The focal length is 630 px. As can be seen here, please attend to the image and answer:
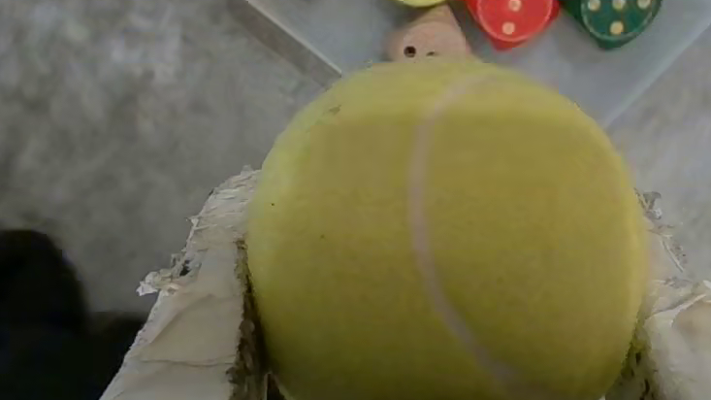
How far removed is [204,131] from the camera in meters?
0.485

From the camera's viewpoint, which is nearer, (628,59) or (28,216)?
(628,59)

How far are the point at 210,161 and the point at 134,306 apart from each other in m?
0.157

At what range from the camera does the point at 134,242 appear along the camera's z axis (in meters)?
0.526

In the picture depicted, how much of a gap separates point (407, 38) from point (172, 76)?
185 millimetres

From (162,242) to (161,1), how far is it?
7.51 inches

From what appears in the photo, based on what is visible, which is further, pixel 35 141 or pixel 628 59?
pixel 35 141

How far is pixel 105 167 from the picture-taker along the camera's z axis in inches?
19.79

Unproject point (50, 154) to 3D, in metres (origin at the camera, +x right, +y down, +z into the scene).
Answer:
(-0.241, -0.035, 0.502)

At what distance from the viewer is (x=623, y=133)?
462 millimetres

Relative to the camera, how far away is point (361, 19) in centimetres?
44.2

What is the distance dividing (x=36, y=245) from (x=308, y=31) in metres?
0.293

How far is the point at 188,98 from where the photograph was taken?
0.476 meters

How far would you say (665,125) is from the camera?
0.457 meters

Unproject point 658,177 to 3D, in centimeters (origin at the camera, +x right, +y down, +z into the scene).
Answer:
(23.2, -1.7, 47.2)

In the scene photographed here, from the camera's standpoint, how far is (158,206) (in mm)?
512

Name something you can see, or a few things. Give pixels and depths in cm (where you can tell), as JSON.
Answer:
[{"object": "tennis ball", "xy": [445, 264]}, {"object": "red die", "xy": [509, 0], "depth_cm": 38.2}, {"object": "peach die", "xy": [427, 38], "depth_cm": 39.3}]

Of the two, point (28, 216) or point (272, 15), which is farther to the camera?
point (28, 216)
